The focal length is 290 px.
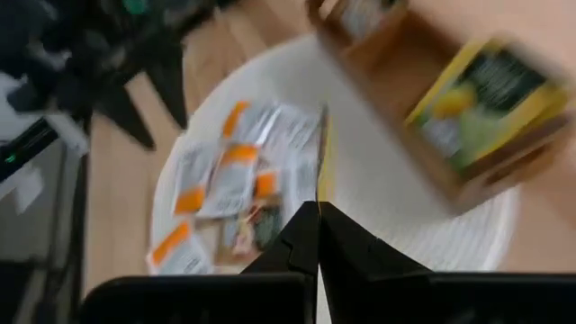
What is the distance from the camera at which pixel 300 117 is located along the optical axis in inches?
12.42

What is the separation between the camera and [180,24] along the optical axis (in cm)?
24.5

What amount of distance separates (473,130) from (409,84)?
9.3cm

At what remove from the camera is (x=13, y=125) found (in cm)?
59.4

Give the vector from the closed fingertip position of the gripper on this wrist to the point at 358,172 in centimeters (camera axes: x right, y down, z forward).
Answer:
(4.7, -1.1, 15.3)

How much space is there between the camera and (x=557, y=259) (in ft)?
0.59

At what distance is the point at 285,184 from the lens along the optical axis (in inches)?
11.11

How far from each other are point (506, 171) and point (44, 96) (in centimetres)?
35.0

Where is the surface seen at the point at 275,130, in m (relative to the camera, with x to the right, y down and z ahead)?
(-0.019, -0.036, 0.311)

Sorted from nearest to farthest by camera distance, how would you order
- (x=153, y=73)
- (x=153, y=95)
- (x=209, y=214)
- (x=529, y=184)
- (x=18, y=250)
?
(x=529, y=184) → (x=153, y=73) → (x=209, y=214) → (x=153, y=95) → (x=18, y=250)

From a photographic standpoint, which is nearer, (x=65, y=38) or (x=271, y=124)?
(x=65, y=38)

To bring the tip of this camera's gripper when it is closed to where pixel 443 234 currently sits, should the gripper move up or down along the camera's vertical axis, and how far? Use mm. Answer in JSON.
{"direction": "down", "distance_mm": 33}

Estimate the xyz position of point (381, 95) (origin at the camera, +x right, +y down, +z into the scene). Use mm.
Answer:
(69, -54, 232)

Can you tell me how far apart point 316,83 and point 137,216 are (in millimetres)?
278

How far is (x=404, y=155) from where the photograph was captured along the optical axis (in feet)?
0.82

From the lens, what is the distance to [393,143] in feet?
0.85

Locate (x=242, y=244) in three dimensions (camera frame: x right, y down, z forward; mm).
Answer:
(-48, 75, 274)

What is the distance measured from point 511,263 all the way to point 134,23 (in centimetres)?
32.2

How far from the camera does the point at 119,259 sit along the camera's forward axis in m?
0.35

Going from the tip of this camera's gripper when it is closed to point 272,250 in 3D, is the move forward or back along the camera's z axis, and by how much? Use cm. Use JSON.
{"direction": "back", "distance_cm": 4.2}

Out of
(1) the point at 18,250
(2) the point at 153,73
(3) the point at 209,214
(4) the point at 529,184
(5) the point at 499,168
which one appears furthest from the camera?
(1) the point at 18,250

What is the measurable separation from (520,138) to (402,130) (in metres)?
0.07

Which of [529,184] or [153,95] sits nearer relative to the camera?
[529,184]

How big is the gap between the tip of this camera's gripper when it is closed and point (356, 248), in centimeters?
4.1

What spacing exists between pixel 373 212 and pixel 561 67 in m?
0.19

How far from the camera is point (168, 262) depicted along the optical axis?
308 millimetres

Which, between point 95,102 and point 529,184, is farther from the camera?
point 95,102
